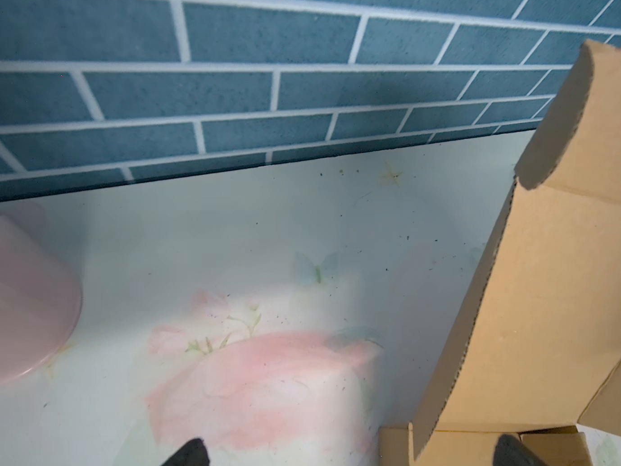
Viewed through the wrist-mounted camera, the pink cup at x=4, y=295 is displaced vertically from the gripper's boresight by 10mm up.
In the pointing direction, the distance still to close between the jaws and the pink cup at x=4, y=295 is 74mm.
Looking down the gripper's axis, the fingertips are behind the box at x=610, y=304 by 92mm.
Compared with the fingertips, the pink cup at x=4, y=295 sits off to the side by 173mm to the left.
To be in line with the box at x=610, y=304, the fingertips should slide 160mm to the right.
